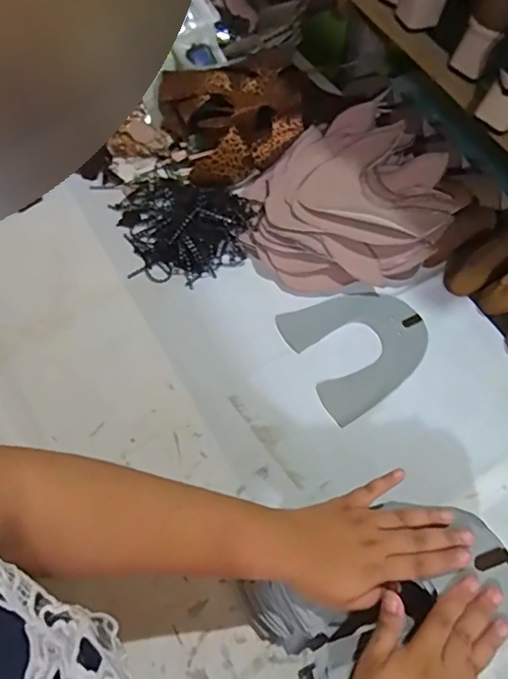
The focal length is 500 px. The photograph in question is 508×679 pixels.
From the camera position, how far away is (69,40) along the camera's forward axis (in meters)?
0.637

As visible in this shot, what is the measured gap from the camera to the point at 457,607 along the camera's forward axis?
0.378 meters

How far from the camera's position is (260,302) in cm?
60.8

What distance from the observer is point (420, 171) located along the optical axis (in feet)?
2.123

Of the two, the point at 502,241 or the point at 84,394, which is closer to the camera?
the point at 84,394

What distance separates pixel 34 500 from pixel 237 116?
55.1 centimetres

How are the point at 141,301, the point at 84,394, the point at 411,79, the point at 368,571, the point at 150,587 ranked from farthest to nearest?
the point at 411,79
the point at 141,301
the point at 84,394
the point at 150,587
the point at 368,571

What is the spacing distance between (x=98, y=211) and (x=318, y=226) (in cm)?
28.8

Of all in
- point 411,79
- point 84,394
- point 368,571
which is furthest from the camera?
point 411,79

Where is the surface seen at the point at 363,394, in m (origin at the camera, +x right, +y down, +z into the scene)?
(0.122, 0.061, 0.559)

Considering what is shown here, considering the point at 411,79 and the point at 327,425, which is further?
the point at 411,79

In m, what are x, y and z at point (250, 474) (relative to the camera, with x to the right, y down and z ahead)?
(-0.004, 0.136, 0.507)

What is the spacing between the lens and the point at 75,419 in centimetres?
51.6

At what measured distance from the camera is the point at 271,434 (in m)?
0.528

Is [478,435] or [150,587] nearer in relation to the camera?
[150,587]

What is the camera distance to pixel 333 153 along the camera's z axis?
67.5 centimetres

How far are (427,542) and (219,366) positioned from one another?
27.3cm

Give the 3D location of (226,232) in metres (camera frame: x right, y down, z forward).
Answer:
(-0.035, -0.135, 0.636)

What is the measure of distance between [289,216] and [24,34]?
0.376 meters

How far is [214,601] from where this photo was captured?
1.471 ft

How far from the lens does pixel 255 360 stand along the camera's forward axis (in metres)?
0.567

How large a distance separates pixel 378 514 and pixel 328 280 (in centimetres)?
29.5

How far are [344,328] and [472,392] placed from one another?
159mm
